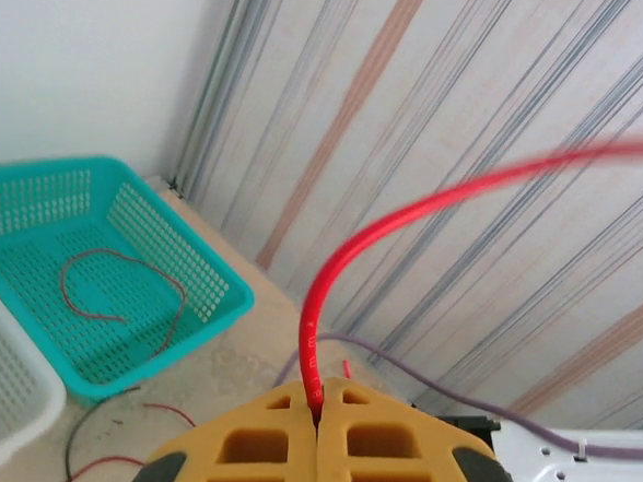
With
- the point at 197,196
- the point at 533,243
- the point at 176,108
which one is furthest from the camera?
the point at 197,196

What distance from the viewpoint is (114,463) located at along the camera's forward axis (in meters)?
0.456

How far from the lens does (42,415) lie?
36.5 cm

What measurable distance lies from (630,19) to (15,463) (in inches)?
32.69

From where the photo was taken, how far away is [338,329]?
2.769 feet

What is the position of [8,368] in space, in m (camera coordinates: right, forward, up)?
(-0.309, 0.408, -0.126)

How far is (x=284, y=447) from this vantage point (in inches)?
2.80

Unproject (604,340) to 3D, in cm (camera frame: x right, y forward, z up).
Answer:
(41.0, 62.1, -14.5)

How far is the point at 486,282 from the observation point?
26.69 inches

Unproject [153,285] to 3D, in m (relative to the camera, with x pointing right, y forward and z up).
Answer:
(-0.261, 0.655, -0.070)

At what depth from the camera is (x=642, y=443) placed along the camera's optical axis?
0.317m

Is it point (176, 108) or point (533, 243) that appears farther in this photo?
point (176, 108)

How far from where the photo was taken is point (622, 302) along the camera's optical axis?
59.6cm

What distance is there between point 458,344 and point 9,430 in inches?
24.90

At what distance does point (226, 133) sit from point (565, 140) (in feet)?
1.895

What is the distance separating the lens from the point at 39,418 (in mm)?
363

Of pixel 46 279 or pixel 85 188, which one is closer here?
pixel 46 279

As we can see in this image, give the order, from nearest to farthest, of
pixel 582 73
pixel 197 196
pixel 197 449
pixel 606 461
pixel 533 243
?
pixel 197 449, pixel 606 461, pixel 582 73, pixel 533 243, pixel 197 196

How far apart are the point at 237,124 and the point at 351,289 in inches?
14.97

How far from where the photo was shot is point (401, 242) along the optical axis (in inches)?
28.57

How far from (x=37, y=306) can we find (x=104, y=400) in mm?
158

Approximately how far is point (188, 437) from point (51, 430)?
501mm

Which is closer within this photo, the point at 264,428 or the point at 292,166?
the point at 264,428
